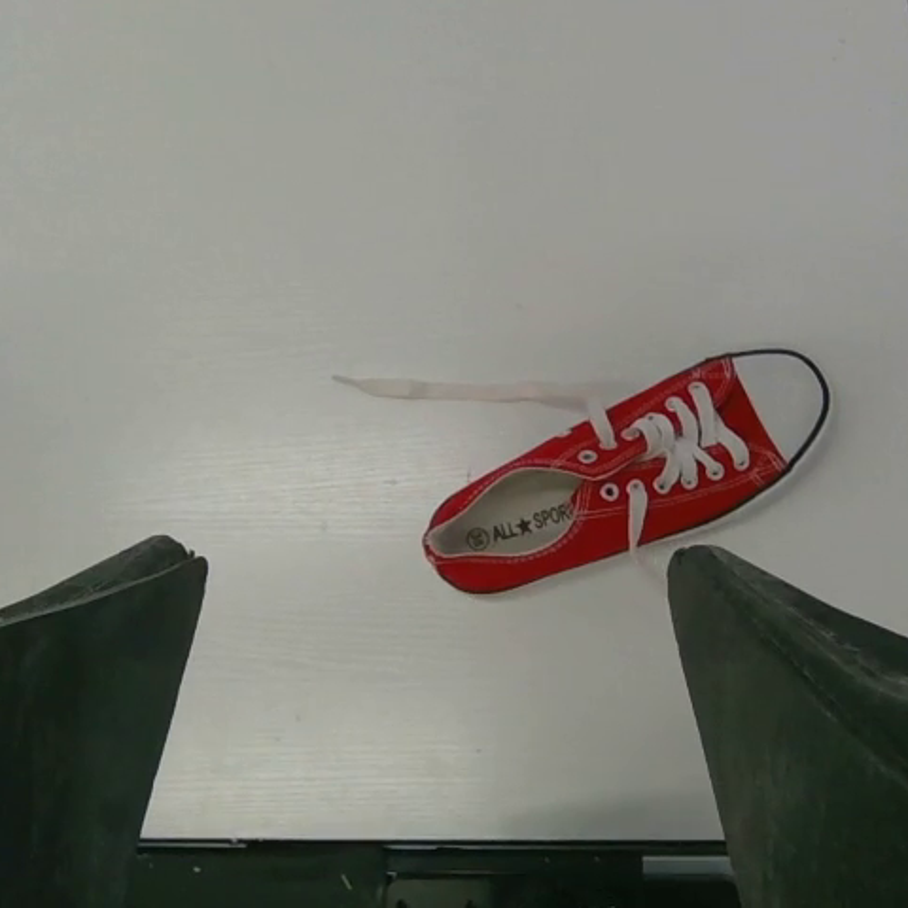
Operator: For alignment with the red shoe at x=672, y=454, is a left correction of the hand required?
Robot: No.
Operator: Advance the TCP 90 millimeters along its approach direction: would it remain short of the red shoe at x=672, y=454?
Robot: Yes.
